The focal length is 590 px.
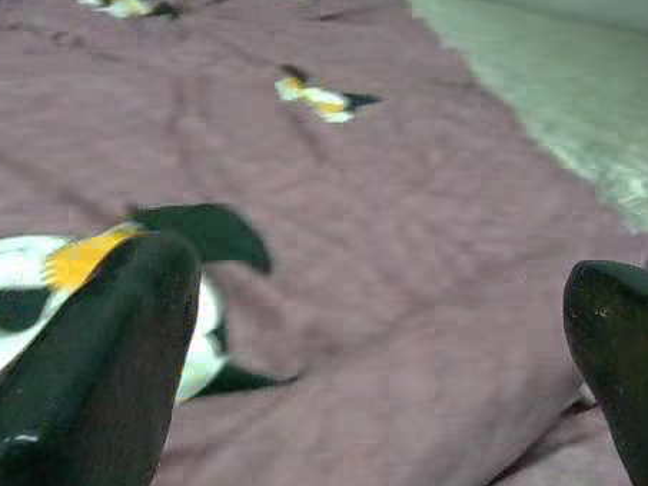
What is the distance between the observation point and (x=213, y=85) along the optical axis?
24.43 inches

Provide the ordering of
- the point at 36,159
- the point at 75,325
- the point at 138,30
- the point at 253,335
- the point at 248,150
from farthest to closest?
1. the point at 138,30
2. the point at 248,150
3. the point at 36,159
4. the point at 253,335
5. the point at 75,325

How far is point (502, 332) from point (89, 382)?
0.262 metres

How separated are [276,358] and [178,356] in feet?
0.793

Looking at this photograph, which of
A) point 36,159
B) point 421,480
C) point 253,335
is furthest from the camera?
point 36,159

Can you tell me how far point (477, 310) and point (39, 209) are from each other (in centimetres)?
29.7

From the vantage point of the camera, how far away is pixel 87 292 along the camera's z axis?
3.11 inches

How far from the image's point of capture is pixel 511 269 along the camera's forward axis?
357 millimetres

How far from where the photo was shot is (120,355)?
0.069 m

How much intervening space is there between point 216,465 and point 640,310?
0.189 meters

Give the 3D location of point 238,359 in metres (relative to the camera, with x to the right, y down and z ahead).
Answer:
(-0.047, 0.065, 0.328)

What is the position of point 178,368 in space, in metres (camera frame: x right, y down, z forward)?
(-0.023, 0.020, 0.094)

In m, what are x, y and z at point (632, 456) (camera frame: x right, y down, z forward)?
(0.044, 0.030, 0.081)

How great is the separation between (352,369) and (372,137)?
37.1 cm

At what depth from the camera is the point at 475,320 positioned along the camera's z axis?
0.301m

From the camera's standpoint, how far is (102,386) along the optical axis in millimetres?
64

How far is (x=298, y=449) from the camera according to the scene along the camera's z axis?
0.235 m

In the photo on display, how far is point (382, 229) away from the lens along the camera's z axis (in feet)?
1.519

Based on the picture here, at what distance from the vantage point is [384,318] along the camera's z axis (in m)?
0.376

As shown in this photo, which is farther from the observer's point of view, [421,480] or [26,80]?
[26,80]

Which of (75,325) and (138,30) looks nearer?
(75,325)

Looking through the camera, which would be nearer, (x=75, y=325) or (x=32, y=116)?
(x=75, y=325)

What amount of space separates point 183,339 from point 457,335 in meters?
0.215
